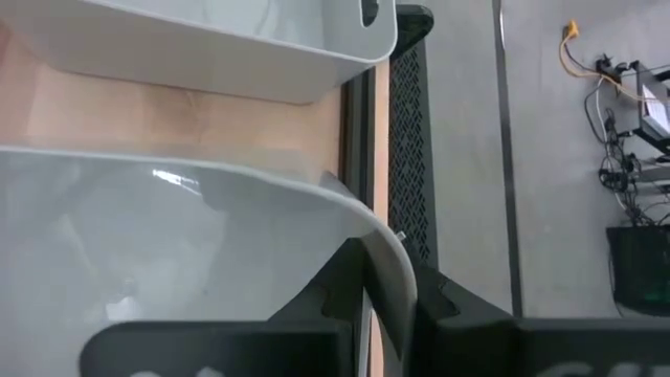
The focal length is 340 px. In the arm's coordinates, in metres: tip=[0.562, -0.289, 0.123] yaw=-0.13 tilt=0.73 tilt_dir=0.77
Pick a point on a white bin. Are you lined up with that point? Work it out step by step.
White bin: pixel (275, 50)
Spot straight below the gripper: (261, 250)
Error right in the picture ≈ -0.017 m (measured parallel to the ground, though from here the point appears right of the landing spot)
Error up in the picture ≈ 0.096 m
Picture right, in the arm's axes = (cos(yaw), sin(yaw)) = (cos(-0.13), sin(-0.13)) = (0.992, -0.130)
Picture up, in the arm's axes = (-sin(yaw), cos(yaw)) = (0.130, 0.992)
Move = error right × picture right + error up × picture up = -0.017 × (0.992, -0.130) + 0.096 × (0.130, 0.992) = (-0.004, 0.097) m
Goal = tip + move = (0.562, -0.289) + (-0.004, 0.097) = (0.558, -0.192) m
Distance to move = √((-0.004)² + 0.097²) = 0.097 m
Lined up (within 0.02 m)? 0.097 ≥ 0.02, so no
